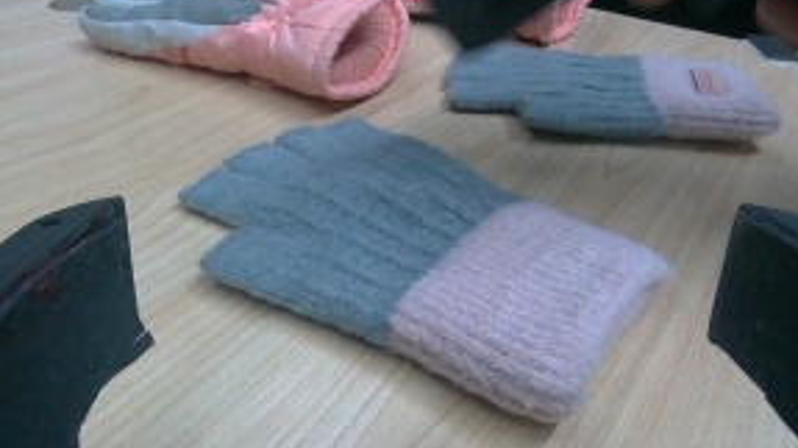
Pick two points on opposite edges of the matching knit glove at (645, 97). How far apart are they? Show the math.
True size: about 15.6 cm
Edge pixels: (448, 83), (777, 108)
Size in the image = sqrt((777 - 448)^2 + (108 - 83)^2) = 330 px
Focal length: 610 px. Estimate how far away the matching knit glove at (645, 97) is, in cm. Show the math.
Depth = focal length * true size / size in the image = 610 * 15.6 / 330 = 28.8 cm
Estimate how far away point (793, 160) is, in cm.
27.6
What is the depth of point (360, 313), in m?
0.17
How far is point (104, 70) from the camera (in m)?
0.34
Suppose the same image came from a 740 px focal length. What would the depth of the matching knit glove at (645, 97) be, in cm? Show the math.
Depth = focal length * true size / size in the image = 740 * 15.6 / 330 = 35.0 cm
